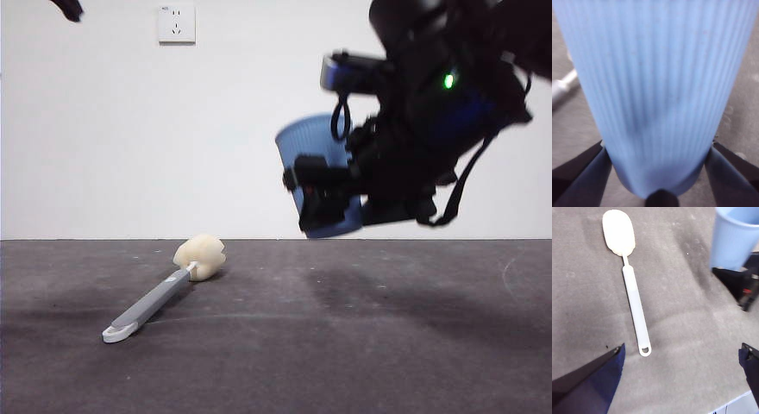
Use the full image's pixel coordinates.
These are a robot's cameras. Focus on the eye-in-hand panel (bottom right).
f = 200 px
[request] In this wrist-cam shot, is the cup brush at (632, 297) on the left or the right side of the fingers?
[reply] left
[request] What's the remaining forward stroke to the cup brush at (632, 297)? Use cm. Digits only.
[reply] 21.0
